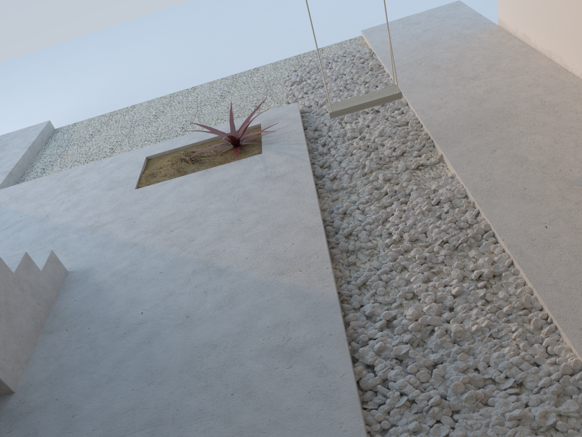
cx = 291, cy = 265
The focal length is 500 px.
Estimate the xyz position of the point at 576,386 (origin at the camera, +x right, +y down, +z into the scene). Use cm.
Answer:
(103, 43, 182)

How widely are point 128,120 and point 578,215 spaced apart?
458 centimetres

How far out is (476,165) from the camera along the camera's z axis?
2.97 m

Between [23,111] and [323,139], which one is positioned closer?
[323,139]

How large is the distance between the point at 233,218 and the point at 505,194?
157 cm

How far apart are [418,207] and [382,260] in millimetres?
420

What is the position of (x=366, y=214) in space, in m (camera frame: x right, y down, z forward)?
(0.45, -0.31, 2.99)

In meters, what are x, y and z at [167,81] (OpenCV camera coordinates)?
(-2.09, -3.12, 8.49)

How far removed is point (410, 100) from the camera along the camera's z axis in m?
3.86

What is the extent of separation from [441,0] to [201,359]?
7.67 m

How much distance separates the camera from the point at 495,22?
256 inches

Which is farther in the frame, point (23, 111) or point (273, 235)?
point (23, 111)

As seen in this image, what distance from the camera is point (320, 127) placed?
3.99 m

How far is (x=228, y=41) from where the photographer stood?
934 cm

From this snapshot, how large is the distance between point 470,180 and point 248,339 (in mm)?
1582

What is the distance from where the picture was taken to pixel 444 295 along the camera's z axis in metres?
2.29

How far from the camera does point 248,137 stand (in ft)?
12.5

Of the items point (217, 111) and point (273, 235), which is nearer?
point (273, 235)

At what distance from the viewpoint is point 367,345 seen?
2177 mm

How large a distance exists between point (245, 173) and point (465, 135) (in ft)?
4.90

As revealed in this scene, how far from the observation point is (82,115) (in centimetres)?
829

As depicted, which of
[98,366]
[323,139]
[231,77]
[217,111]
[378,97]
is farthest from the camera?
[231,77]

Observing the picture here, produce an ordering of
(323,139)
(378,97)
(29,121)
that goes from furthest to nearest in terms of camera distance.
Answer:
(29,121)
(323,139)
(378,97)
